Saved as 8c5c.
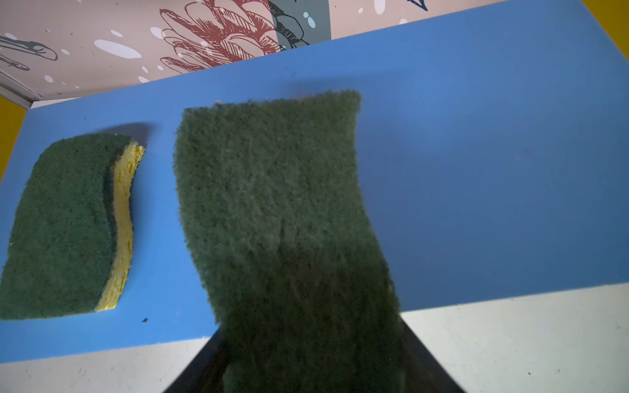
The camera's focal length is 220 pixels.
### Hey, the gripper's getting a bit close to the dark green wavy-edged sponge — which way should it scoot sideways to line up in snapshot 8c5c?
Left.

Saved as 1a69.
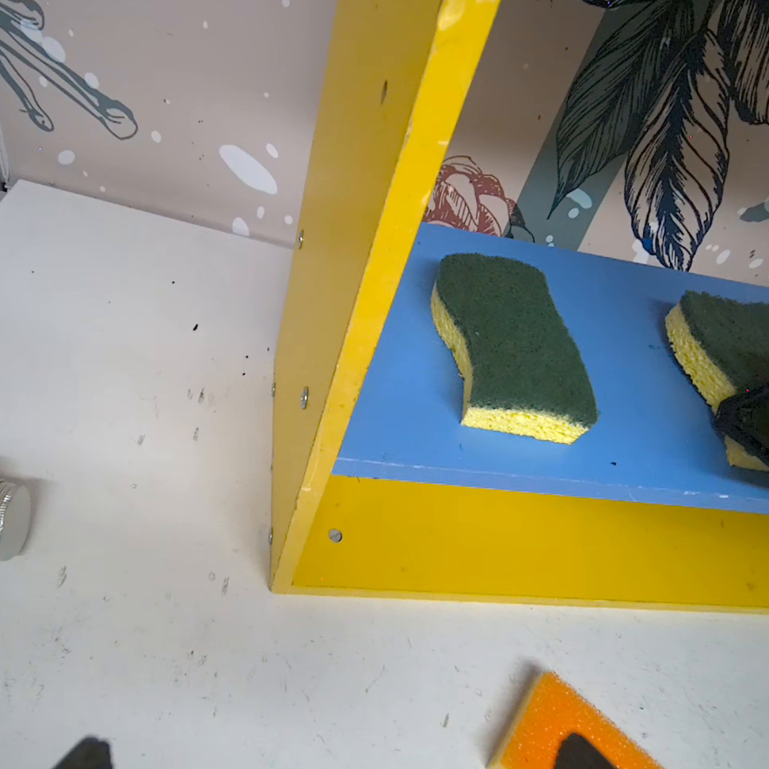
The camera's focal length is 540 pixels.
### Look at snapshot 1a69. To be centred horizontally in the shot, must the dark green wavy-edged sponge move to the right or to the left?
Left.

